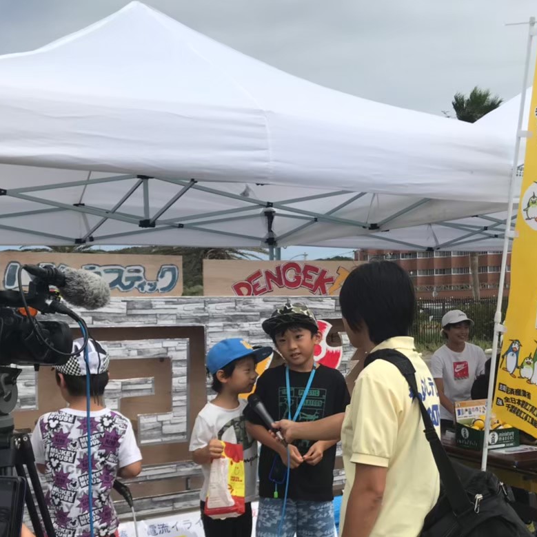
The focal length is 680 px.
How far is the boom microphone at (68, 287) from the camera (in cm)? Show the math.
Opposite edges: (23, 267), (110, 292)
Actual size parallel to the image plane ≈ 24.6 cm
Size in pixels = √((110 - 23)² + (292 - 267)²) = 91 px
Depth = focal length · actual size / size in pixels = 680 · 24.6 / 91 = 183.8 cm
